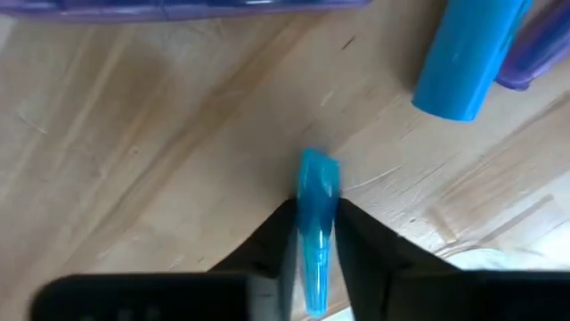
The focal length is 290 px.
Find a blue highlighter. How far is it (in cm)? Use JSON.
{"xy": [479, 25], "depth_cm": 6.9}
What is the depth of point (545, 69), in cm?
8.5
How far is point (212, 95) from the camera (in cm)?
7.9
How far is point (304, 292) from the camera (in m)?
0.116
